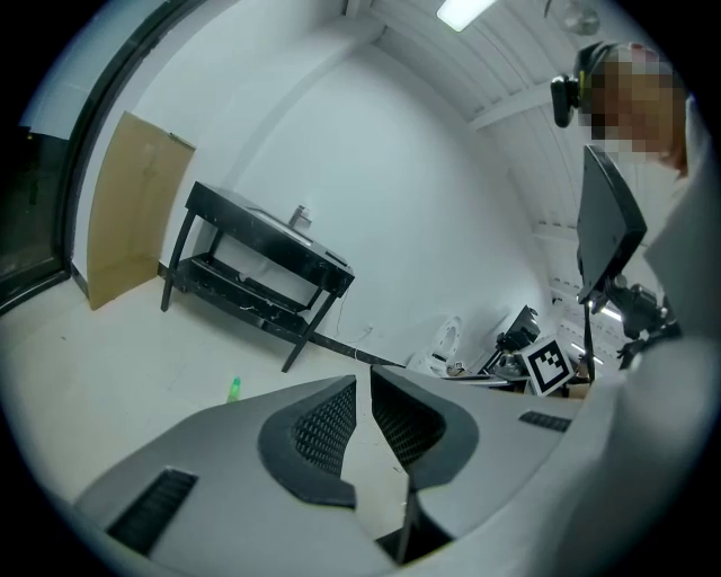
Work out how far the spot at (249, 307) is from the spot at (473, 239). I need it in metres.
A straight line from the spot at (249, 307) to the spot at (473, 239) would be 2.04 metres long.
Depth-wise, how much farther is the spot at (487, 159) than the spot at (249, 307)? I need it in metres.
Subtracting the depth of the spot at (249, 307) from that of the spot at (487, 159) gives 0.38 metres.
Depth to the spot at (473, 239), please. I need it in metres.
The spot at (473, 239) appears at a camera distance of 1.56 metres.
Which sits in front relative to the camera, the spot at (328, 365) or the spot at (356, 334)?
Depth-wise, of the spot at (328, 365) and the spot at (356, 334), the nearer is the spot at (328, 365).
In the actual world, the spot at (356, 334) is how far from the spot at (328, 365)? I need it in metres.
The estimated distance from the spot at (328, 365) to the spot at (356, 334) is 0.41 metres.
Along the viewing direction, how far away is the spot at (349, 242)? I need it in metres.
The estimated depth of the spot at (349, 242) from the camera is 1.32 metres.
